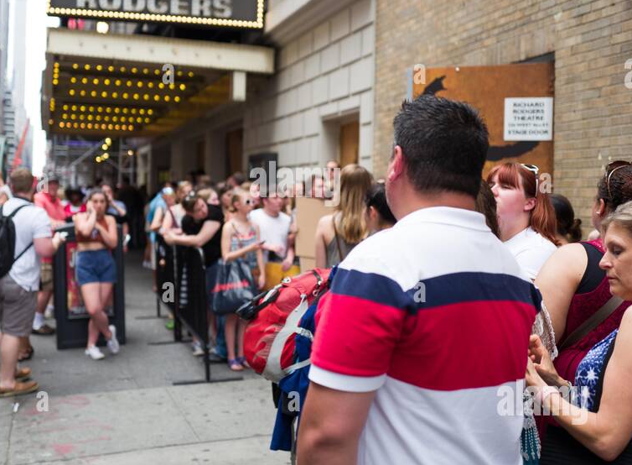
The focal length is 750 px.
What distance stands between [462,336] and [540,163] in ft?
21.3

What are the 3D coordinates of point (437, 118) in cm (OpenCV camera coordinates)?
(30, -28, 189)

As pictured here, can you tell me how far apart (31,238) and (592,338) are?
555 centimetres

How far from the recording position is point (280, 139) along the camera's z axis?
51.6 ft

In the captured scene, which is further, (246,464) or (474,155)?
(246,464)

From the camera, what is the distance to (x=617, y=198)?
336 centimetres

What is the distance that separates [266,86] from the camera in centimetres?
1670

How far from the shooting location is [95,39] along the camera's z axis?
14.6m

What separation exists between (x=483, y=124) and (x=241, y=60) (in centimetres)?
1411

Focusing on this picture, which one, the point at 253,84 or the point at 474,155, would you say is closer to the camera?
the point at 474,155

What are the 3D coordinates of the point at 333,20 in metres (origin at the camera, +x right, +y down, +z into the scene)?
(0.30, -3.71, 13.21)

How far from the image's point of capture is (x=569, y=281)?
272 cm

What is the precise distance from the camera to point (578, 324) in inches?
107

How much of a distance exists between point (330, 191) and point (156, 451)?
402 cm

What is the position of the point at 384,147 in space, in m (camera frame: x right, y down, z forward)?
(0.99, -1.24, 11.03)

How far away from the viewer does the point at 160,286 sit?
11091 millimetres

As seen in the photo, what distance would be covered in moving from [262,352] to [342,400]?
1.01 metres

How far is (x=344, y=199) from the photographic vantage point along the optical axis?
5650 millimetres

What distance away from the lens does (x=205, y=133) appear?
22848 millimetres

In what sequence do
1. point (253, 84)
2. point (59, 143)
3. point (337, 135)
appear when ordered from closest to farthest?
point (337, 135) < point (253, 84) < point (59, 143)

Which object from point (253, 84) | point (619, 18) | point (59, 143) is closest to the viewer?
point (619, 18)

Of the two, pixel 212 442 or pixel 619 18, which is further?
pixel 619 18

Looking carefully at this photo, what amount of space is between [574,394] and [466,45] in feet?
24.3
